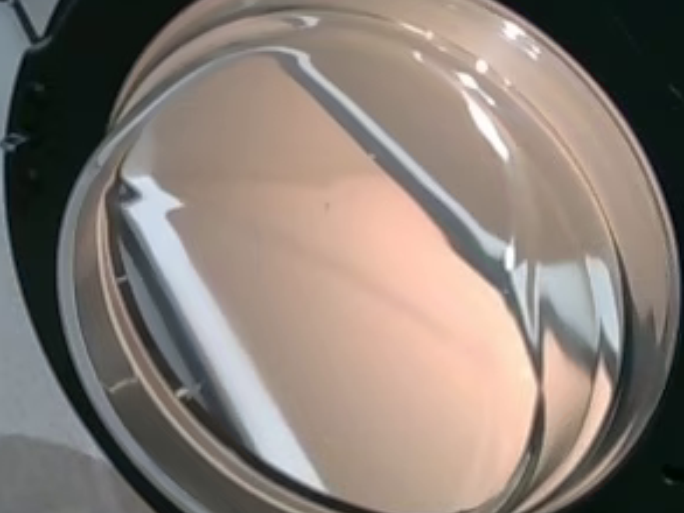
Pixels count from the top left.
<question>Is point column 638, row 269 out past 30 inches from the camera? (Y/N)</question>
<answer>N</answer>
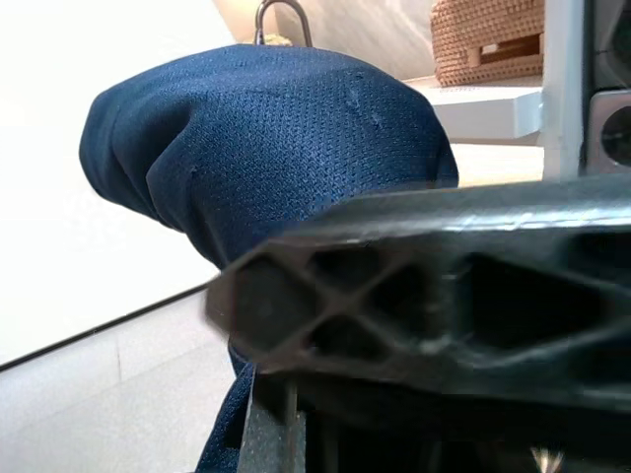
<question>Is point column 37, row 348 out past 40 inches from the camera? (Y/N)</question>
<answer>Y</answer>
